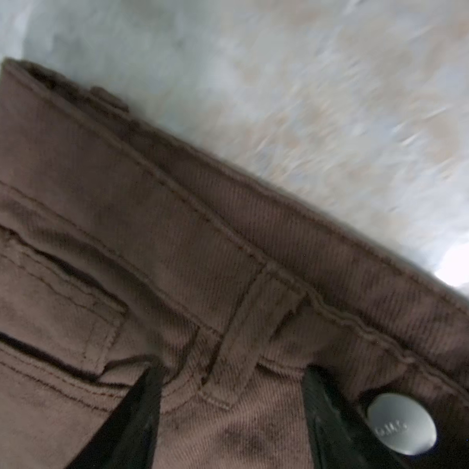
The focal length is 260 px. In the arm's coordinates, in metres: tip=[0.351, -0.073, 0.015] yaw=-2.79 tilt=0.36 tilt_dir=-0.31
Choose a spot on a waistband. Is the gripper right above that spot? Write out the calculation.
Waistband: at (190, 223)
Spot straight below the gripper: (231, 371)
Offset right in the picture ≈ -0.015 m
Offset up in the picture ≈ 0.051 m
Picture right, in the arm's axes = (cos(yaw), sin(yaw)) = (cos(-2.79), sin(-2.79)) = (-0.939, -0.344)
Picture up, in the arm's axes = (-sin(yaw), cos(yaw)) = (0.344, -0.939)
Move = offset right × picture right + offset up × picture up = -0.015 × (-0.939, -0.344) + 0.051 × (0.344, -0.939) = (0.032, -0.043) m
Target = tip + move = (0.351, -0.073) + (0.032, -0.043) = (0.383, -0.116) m
Length of the move = √(0.032² + (-0.043)²) = 0.054 m
Lined up (within 0.02 m)? 0.054 ≥ 0.02, so no
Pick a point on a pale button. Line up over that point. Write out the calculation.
Pale button: at (401, 424)
Spot straight below the gripper: (231, 371)
Offset right in the picture ≈ 0.056 m
Offset up in the picture ≈ -0.004 m
Picture right, in the arm's axes = (cos(yaw), sin(yaw)) = (cos(-2.79), sin(-2.79)) = (-0.939, -0.344)
Picture up, in the arm's axes = (-sin(yaw), cos(yaw)) = (0.344, -0.939)
Move = offset right × picture right + offset up × picture up = 0.056 × (-0.939, -0.344) + (-0.004) × (0.344, -0.939) = (-0.054, -0.016) m
Target = tip + move = (0.351, -0.073) + (-0.054, -0.016) = (0.297, -0.089) m
Length of the move = √((-0.054)² + (-0.016)²) = 0.056 m
Lined up already (within 0.02 m)? 0.056 ≥ 0.02, so no
